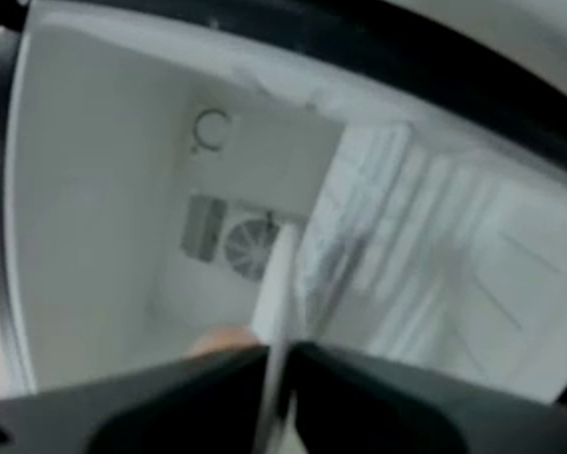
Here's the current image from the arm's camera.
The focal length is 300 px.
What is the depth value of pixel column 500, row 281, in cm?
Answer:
Estimated at 27.8cm.
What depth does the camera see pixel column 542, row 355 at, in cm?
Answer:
20.7cm.
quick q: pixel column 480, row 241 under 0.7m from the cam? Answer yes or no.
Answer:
yes
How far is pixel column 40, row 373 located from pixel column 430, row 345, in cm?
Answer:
Roughly 42.3cm.
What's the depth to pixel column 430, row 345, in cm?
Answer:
About 36.2cm from the camera.
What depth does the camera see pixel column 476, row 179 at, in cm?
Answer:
It's 32.3cm away.
